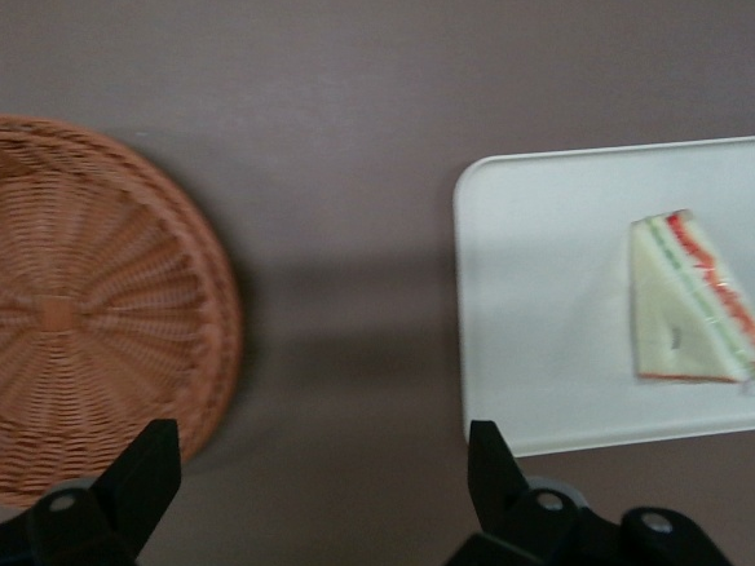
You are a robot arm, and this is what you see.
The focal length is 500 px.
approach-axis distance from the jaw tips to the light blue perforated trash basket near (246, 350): light blue perforated trash basket not visible
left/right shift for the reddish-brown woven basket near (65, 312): 22 cm to the left
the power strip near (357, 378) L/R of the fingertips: not in the image
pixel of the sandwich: (700, 301)
